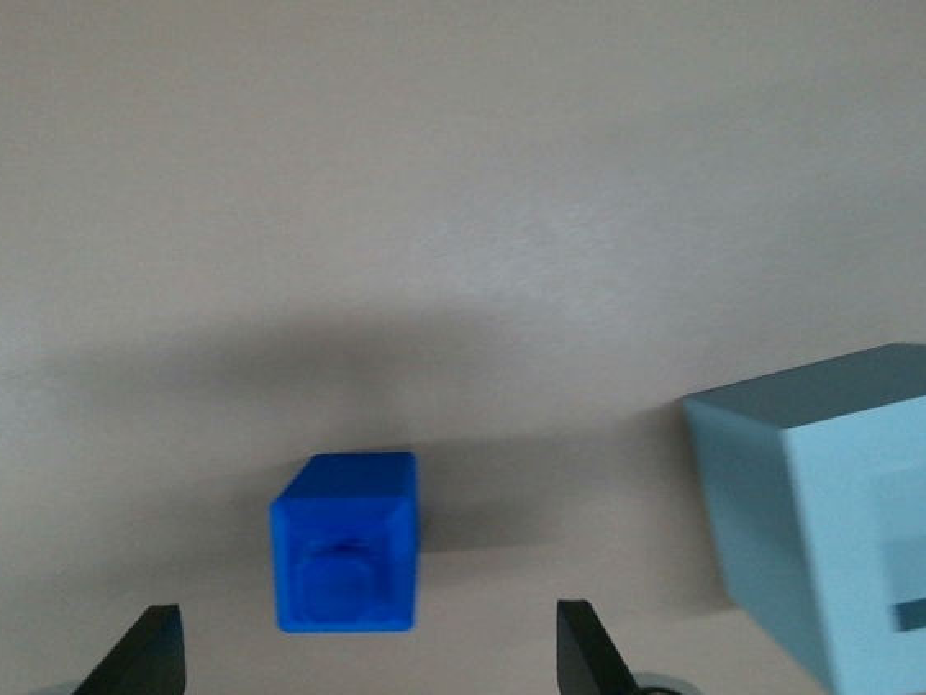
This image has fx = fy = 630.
Query: Is the pale blue-gray block on the left or right of the gripper as seen in the photo?
(1) left
(2) right
Result: (2) right
Query: If the hand keeps moving straight where it points, how far until the fingertips are level with the pale blue-gray block?
(1) 7.5 cm
(2) 3.8 cm
Result: (2) 3.8 cm
